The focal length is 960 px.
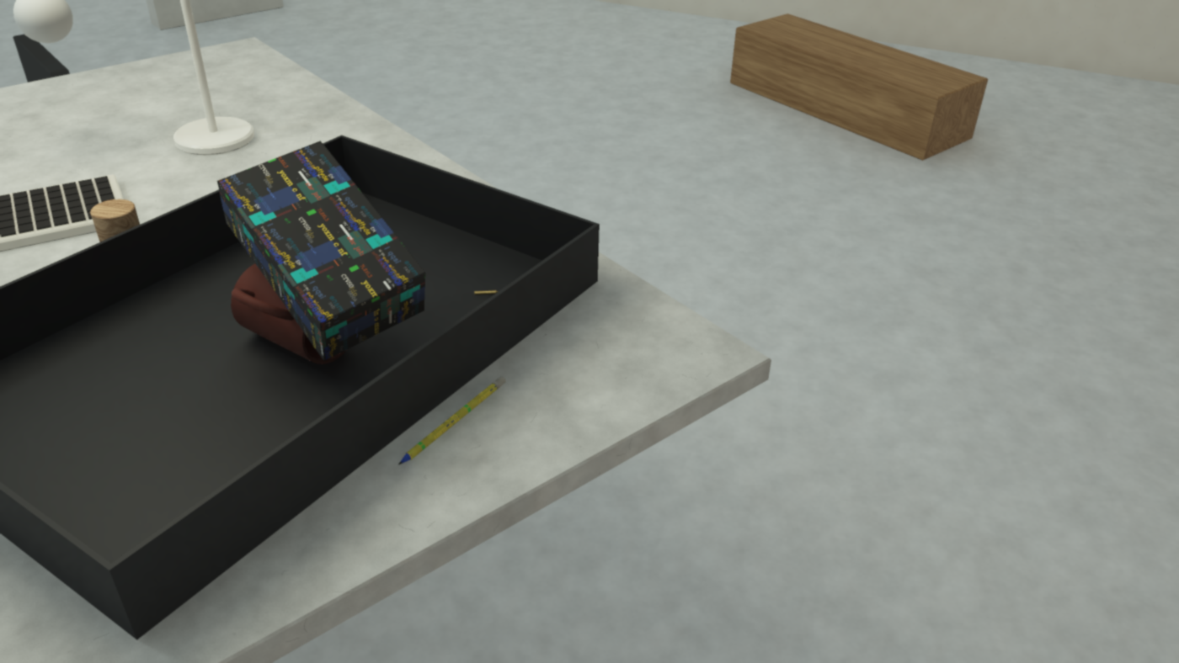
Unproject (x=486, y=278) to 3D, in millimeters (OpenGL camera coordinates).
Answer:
(-118, 60, -1095)

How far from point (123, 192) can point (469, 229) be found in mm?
473

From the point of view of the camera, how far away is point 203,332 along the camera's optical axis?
997 mm

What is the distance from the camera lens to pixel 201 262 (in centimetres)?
111.1

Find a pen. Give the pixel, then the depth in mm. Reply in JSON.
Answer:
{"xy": [452, 420], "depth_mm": 886}

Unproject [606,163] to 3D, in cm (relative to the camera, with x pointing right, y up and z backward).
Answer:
(5.1, 50.0, -285.3)

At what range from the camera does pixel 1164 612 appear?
153.8 cm

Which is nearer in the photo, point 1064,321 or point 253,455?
point 253,455

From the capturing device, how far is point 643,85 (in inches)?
133.12

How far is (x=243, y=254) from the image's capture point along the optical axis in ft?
3.699

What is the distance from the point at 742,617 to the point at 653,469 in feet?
1.168

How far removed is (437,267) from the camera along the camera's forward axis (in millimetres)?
1112

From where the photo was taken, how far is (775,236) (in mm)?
2513

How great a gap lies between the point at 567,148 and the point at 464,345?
2.099 metres

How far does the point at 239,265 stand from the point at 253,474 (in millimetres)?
442

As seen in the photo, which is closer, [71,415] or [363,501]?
[363,501]

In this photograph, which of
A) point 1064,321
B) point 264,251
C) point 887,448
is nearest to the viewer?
point 264,251

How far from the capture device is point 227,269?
3.606ft
